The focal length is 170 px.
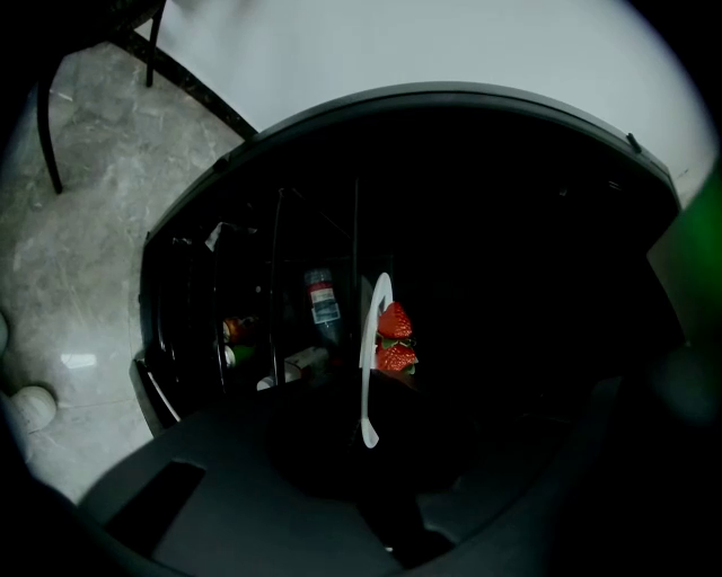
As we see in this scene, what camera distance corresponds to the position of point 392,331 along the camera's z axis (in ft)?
0.444

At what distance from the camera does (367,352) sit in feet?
0.341

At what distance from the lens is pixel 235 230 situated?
0.186m

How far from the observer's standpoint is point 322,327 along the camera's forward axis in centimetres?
32.7

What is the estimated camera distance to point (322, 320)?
32.6 centimetres

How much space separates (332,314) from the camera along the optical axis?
0.331 m

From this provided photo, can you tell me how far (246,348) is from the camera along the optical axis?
0.319 m

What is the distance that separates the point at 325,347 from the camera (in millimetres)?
331

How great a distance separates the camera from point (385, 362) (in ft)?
0.419
